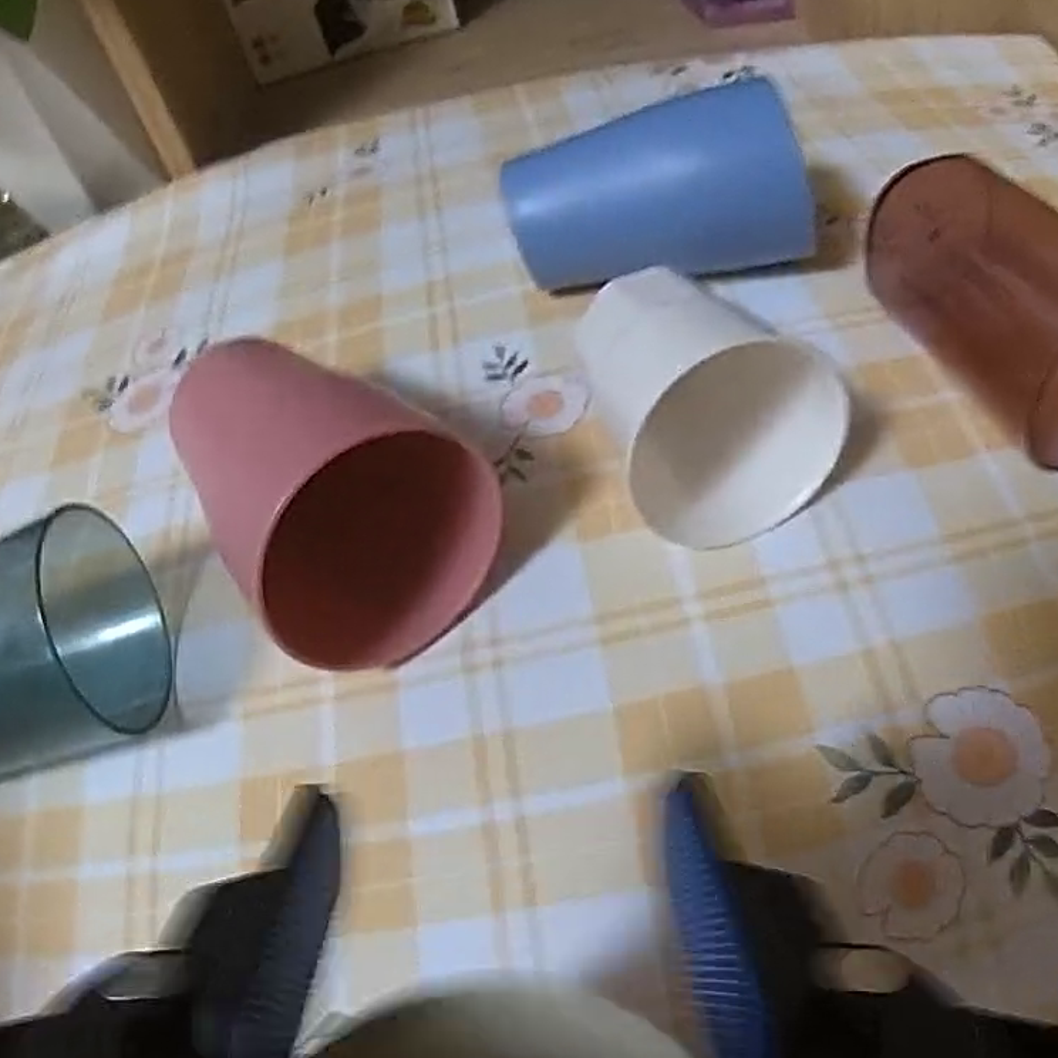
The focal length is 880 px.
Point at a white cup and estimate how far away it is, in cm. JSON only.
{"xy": [725, 417], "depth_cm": 23.1}
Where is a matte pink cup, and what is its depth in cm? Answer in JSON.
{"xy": [334, 509], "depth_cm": 27.3}
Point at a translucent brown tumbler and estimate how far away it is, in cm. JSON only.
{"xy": [1024, 310], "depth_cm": 20.3}
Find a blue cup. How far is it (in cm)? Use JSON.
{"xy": [661, 189], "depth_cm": 27.3}
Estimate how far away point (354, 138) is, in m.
0.46
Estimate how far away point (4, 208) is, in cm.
63.8
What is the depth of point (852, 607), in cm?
22.6
